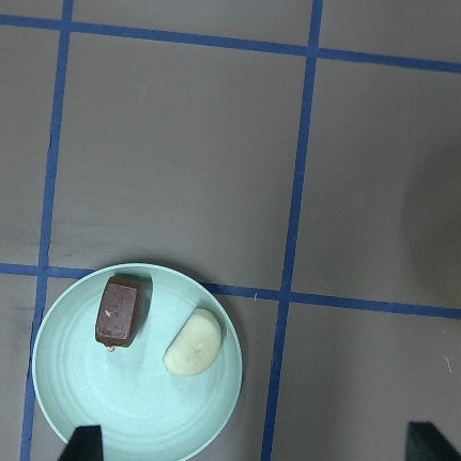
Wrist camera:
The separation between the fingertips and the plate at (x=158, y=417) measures 35.2cm.
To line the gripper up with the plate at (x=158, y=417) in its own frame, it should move 6.6cm to the left and 13.5cm down.
